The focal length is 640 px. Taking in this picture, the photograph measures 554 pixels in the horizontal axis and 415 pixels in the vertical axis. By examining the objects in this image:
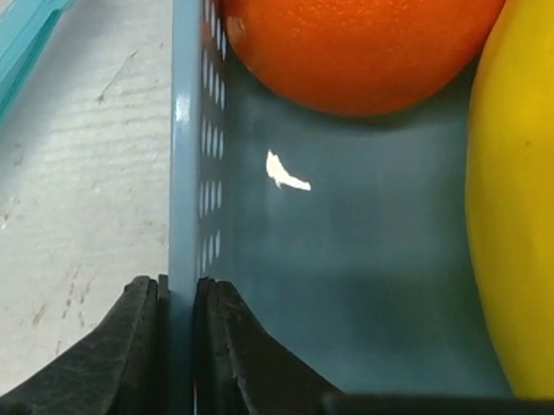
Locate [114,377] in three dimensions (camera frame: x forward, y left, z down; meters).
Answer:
(0.083, 0.022, 0.023)

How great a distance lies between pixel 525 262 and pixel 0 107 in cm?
15.1

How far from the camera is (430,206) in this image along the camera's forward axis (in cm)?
20.8

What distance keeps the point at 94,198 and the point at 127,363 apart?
0.131 meters

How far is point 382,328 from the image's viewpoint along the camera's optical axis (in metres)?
0.210

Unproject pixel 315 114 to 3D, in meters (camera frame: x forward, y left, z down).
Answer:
(0.205, -0.012, -0.030)

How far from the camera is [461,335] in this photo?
0.210m

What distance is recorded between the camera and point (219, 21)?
0.536 feet

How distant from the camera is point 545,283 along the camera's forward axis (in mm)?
148

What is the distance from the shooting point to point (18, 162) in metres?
0.208

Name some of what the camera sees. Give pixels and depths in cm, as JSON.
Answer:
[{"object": "light blue perforated plastic basket", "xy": [200, 125], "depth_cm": 13.3}, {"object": "long yellow plastic banana", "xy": [550, 155], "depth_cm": 14.2}]

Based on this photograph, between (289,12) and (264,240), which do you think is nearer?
(289,12)

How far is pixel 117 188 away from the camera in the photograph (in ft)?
0.691

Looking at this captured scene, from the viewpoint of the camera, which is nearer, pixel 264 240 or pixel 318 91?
pixel 318 91

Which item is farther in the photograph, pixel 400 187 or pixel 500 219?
pixel 400 187

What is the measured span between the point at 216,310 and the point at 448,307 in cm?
11.6

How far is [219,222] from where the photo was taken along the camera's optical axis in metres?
0.186
